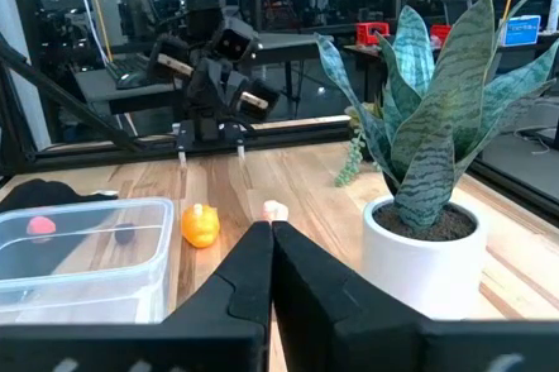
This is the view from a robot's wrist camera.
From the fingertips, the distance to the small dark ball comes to 12.7 inches.
